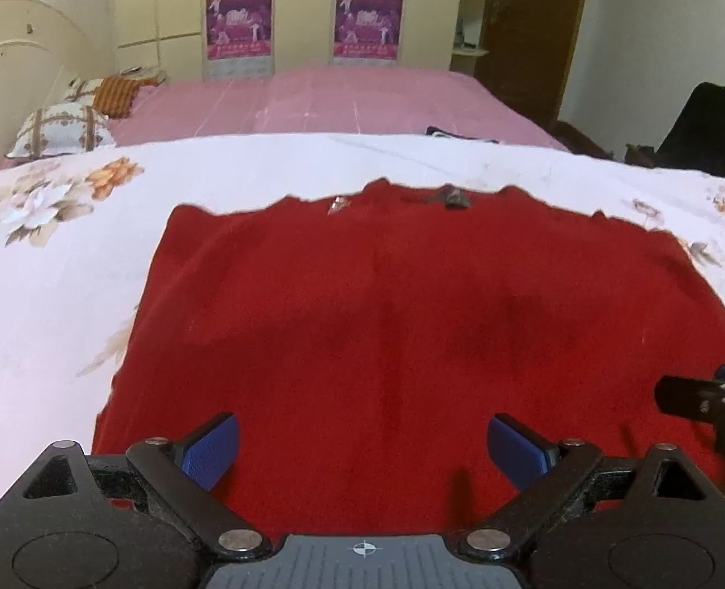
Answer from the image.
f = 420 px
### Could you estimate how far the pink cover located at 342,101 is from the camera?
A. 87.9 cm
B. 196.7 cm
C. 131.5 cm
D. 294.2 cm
C

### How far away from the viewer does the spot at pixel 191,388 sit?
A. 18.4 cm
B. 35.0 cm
A

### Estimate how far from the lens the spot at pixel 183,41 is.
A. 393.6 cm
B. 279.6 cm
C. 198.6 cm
C

